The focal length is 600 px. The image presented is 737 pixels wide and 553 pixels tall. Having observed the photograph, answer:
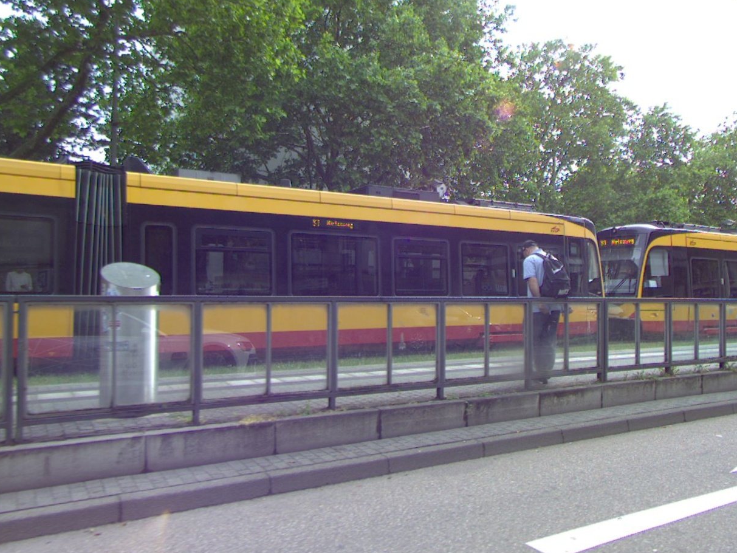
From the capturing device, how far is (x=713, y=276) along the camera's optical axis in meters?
18.7

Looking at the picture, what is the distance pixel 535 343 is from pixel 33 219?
371 inches

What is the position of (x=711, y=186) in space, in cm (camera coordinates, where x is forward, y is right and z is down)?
(7191, 4103, -1036)

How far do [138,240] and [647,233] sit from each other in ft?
46.0

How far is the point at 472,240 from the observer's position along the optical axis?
16.7 meters

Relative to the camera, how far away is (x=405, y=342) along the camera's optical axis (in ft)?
46.4

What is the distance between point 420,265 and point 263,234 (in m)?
3.81

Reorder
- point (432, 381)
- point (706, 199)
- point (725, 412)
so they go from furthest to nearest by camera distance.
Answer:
1. point (706, 199)
2. point (725, 412)
3. point (432, 381)

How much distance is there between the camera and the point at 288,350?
11.5 metres

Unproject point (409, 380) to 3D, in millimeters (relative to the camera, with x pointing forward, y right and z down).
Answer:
(5937, 401, 990)

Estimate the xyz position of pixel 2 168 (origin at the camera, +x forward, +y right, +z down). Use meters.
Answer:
(8.93, -5.47, -1.55)

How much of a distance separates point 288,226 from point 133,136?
20.4m

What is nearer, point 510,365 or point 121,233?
point 510,365

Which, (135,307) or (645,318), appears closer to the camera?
(135,307)

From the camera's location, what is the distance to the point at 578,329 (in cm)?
1906

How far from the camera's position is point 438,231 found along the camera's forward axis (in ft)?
43.0

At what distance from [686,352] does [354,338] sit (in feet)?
20.1

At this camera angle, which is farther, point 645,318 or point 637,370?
point 645,318

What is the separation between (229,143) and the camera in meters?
26.7

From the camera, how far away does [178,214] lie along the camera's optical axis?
33.6 feet

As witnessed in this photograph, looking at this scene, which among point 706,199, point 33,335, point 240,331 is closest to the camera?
point 33,335

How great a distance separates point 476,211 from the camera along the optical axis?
13742 mm

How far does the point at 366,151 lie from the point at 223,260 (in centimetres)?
921
